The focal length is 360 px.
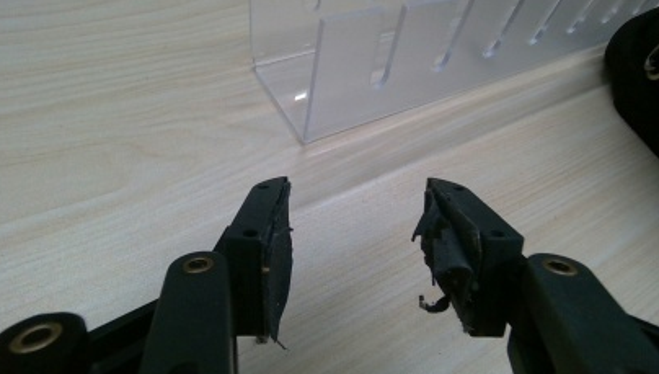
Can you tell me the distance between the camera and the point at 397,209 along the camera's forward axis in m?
0.173

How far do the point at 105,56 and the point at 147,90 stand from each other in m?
0.038

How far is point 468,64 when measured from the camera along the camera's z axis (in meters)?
0.201

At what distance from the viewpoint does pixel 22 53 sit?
191 mm

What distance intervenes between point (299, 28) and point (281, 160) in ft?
0.267

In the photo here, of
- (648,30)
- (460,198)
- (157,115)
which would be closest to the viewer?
(460,198)

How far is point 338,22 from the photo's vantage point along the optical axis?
0.130 meters

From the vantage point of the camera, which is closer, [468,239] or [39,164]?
[468,239]

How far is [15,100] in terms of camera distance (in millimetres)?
174

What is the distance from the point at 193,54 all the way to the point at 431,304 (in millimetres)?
190

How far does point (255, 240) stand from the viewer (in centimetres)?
7.3

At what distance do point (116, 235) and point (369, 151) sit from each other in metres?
0.125

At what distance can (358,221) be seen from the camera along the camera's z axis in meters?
0.166

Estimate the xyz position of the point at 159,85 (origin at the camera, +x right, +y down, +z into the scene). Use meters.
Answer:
(-0.094, -0.056, 0.194)

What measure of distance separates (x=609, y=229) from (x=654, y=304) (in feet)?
0.129

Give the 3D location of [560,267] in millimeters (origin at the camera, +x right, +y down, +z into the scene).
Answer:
(46, 16, 70)

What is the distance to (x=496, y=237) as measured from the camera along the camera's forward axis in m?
0.074

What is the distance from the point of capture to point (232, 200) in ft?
0.532

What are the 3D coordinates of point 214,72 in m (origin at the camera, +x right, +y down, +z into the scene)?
(-0.067, -0.066, 0.206)

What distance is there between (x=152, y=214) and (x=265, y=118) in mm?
76

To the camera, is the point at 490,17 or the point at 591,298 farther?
the point at 490,17

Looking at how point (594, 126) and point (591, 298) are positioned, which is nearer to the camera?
point (591, 298)

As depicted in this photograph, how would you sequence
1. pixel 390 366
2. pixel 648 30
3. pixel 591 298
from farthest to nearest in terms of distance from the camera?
1. pixel 648 30
2. pixel 390 366
3. pixel 591 298
